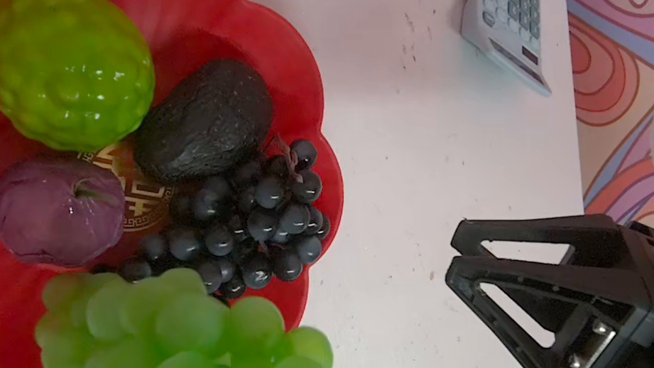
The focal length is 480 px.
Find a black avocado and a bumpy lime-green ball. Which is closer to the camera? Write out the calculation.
Black avocado: pixel (204, 131), depth ≈ 27.0 cm
Bumpy lime-green ball: pixel (62, 51), depth ≈ 21.2 cm
Depths: 21.2 < 27.0
Closer: bumpy lime-green ball
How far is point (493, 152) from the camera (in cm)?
52.2
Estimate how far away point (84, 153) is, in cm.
25.6
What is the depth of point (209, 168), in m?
0.283
